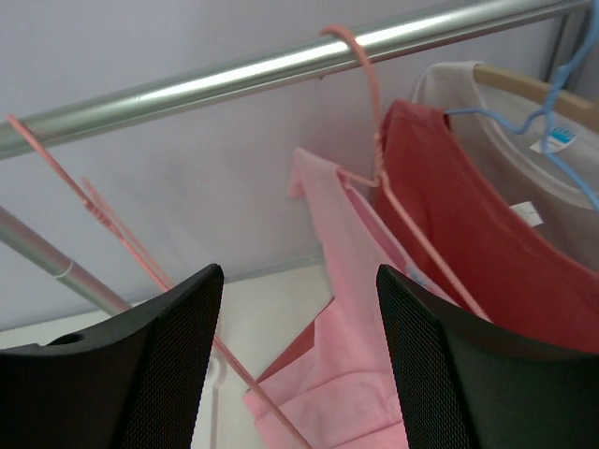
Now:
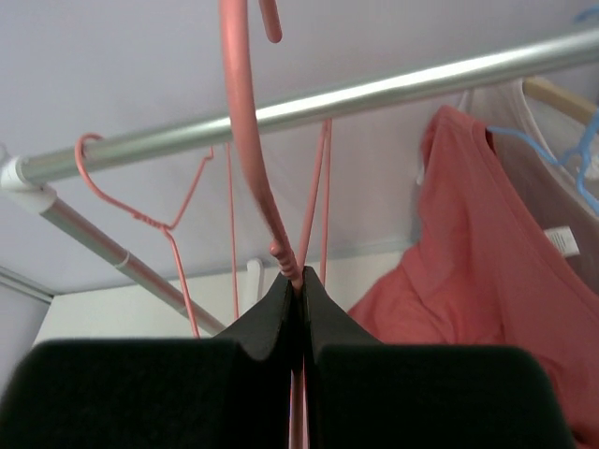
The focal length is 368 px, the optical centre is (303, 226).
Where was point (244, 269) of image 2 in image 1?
hidden
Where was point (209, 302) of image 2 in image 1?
hidden
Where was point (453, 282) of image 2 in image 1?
hidden
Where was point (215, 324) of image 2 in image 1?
hidden
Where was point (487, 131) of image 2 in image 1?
[444, 114]
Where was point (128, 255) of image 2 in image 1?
[72, 264]
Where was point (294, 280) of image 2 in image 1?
on the gripper
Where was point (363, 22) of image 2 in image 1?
[318, 18]
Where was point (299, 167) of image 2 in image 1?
[255, 172]
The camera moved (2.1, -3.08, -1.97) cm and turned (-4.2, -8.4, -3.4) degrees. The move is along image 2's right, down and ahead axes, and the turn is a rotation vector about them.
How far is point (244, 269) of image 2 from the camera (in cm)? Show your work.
Match in image 1: hidden, so can't triangulate
Depth ≈ 79.5 cm
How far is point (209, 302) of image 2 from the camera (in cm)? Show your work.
Match in image 1: hidden, so can't triangulate
Depth ≈ 78.2 cm
